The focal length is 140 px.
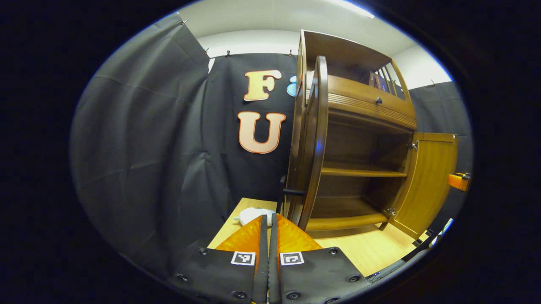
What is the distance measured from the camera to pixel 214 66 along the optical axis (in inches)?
33.73

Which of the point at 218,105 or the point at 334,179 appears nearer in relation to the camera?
the point at 334,179

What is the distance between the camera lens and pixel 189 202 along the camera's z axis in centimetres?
75.1

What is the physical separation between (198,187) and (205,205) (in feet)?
0.57

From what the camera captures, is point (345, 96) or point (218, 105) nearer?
point (345, 96)

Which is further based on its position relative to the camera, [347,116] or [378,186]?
[378,186]

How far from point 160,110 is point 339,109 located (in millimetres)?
761

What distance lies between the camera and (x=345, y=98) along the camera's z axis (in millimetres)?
366

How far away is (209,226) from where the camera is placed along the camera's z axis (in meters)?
0.87

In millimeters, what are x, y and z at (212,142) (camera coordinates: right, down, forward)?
(-407, -95, 911)

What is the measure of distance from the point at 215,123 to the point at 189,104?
0.26 meters

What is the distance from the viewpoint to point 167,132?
545 mm

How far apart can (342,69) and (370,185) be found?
93.0 centimetres

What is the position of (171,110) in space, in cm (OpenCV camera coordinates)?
(-52.1, -26.0, 55.3)

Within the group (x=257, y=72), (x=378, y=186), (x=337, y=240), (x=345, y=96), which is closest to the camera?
(x=345, y=96)

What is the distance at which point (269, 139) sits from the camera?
0.91m

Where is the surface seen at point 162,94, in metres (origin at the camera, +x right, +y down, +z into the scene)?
(-0.527, -0.331, 0.446)

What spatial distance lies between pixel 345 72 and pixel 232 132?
37.64 inches

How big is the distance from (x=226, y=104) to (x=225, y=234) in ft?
3.09

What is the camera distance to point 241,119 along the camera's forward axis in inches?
35.74

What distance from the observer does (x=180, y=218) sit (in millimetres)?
646

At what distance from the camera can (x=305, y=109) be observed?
40.4 cm

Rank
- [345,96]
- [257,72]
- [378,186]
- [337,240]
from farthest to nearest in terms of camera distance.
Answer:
[257,72] → [378,186] → [337,240] → [345,96]
